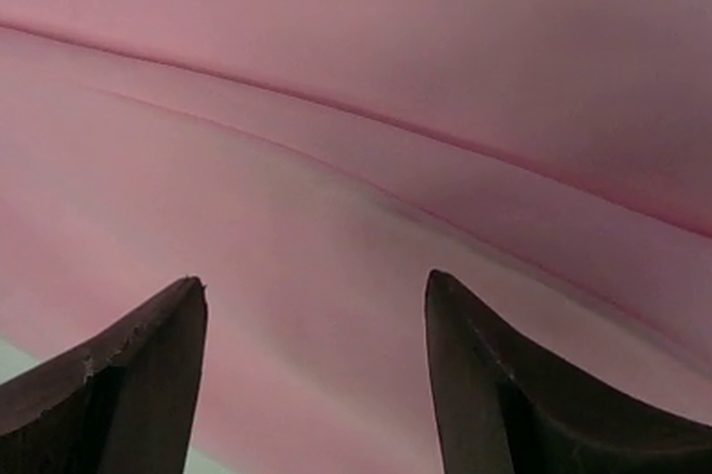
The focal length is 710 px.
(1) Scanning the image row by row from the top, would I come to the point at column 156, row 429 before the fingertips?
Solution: no
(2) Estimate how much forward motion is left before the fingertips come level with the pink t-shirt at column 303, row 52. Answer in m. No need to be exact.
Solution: 0.06
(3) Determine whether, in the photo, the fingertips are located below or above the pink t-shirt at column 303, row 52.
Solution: below
